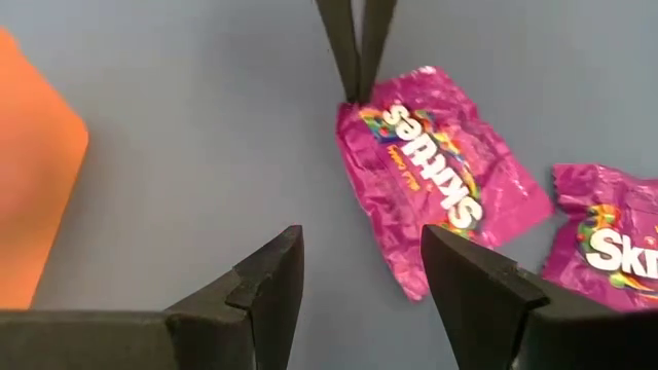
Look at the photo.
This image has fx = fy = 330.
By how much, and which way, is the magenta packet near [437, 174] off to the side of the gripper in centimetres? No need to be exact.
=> right: 3
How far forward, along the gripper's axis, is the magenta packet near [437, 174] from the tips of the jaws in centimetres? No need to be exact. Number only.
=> 3
